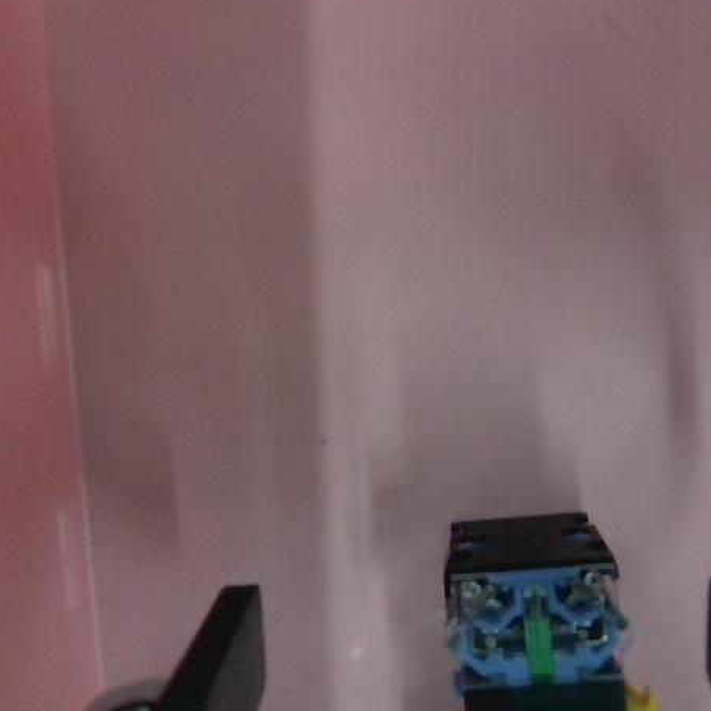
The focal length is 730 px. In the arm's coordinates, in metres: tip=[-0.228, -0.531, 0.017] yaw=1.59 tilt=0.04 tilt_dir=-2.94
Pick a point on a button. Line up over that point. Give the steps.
Button: at (532, 617)
Going straight down, the gripper lands at: (480, 598)
Error right in the image ≈ 0.009 m
Error up in the image ≈ 0.004 m
Image right, in the arm's axes = (cos(yaw), sin(yaw)) = (cos(1.59), sin(1.59)) = (-0.019, 1.000)
Image up, in the arm's axes = (-sin(yaw), cos(yaw)) = (-1.000, -0.019)
Move = error right * image right + error up * image up = 0.009 * (-0.019, 1.000) + 0.004 * (-1.000, -0.019) = (-0.004, 0.009) m
Target = tip + move = (-0.228, -0.531) + (-0.004, 0.009) = (-0.232, -0.522) m
Length of the move = sqrt((-0.004)^2 + 0.009^2) = 0.010 m
Already lined up (within 0.02 m)? 0.010 < 0.02, so yes
